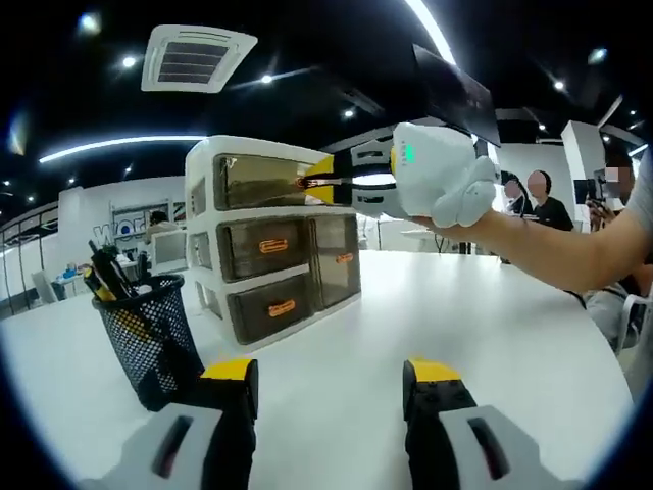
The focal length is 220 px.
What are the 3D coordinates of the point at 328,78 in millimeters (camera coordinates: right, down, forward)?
(-43, -2426, 2169)

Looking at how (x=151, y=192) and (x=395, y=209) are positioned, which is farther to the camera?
(x=151, y=192)

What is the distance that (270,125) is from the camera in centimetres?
322.6

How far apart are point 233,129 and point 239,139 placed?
12.733 feet

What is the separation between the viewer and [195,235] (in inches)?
10.21

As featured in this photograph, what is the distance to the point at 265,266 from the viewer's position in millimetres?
222

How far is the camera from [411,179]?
0.132 metres

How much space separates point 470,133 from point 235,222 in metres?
0.973

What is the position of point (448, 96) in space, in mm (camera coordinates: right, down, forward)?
(468, -643, 583)

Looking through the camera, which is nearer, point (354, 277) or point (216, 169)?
point (216, 169)

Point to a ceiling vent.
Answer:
(195, 57)

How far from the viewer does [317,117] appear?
3.269 m

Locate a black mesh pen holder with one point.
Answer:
[143, 327]

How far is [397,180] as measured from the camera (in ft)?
0.456

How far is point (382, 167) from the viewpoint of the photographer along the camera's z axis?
20.0cm

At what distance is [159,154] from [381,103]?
4323mm

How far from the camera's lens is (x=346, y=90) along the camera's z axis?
8.198 ft

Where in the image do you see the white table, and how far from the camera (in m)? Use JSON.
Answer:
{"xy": [459, 327], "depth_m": 0.213}

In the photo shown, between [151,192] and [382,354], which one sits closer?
[382,354]

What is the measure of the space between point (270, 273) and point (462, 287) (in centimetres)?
33.3
